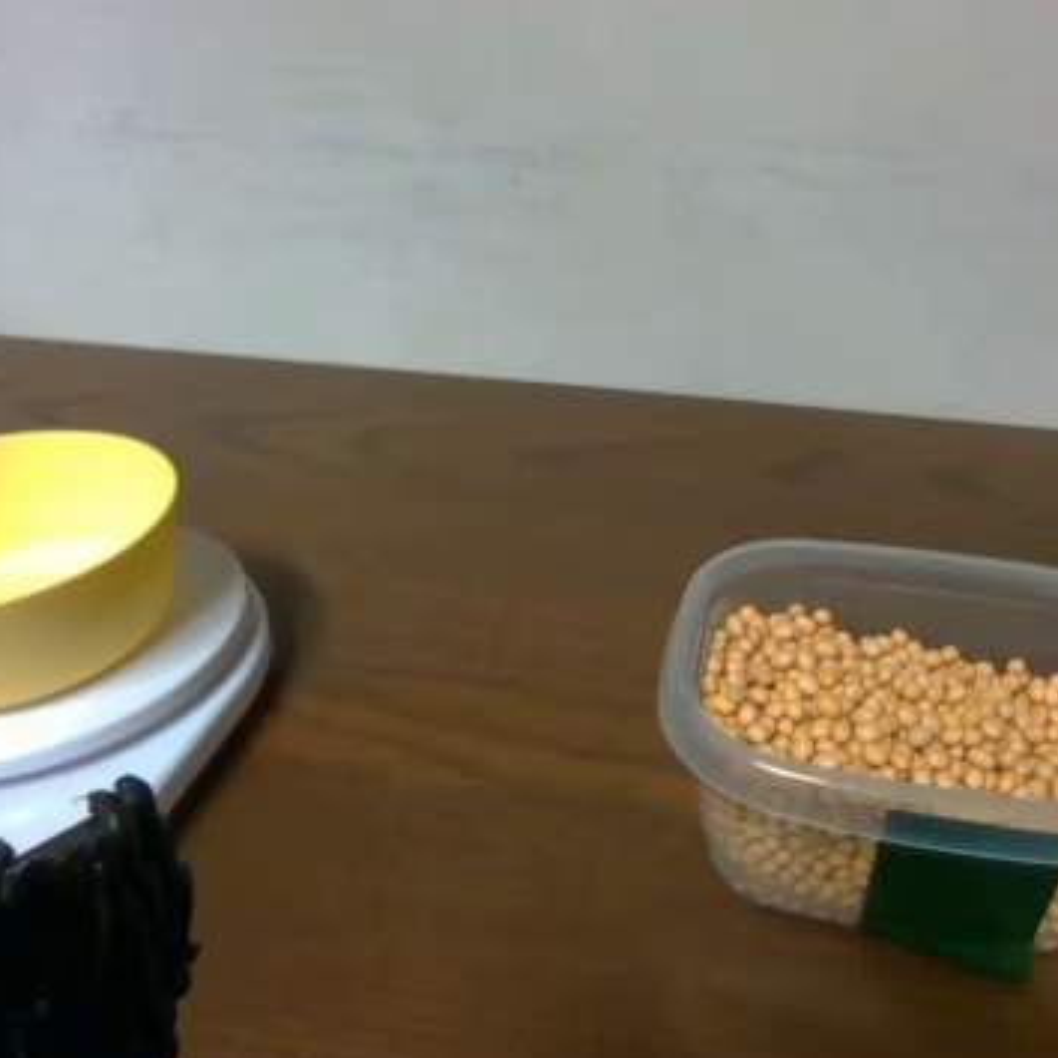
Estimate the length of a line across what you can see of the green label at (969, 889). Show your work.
Actual span ≈ 4.5 cm
Endpoints: (876, 865), (1044, 909)
Apparent span = √((1044 - 876)² + (909 - 865)²) = 174 px
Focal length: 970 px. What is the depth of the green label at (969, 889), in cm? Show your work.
Distance = focal length · actual span / apparent span = 970 · 4.5 / 174 = 25.1 cm
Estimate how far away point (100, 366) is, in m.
0.643
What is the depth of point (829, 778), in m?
0.237
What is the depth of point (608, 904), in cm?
29.1
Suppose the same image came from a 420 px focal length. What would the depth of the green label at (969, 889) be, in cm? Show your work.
Distance = focal length · actual span / apparent span = 420 · 4.5 / 174 = 10.9 cm
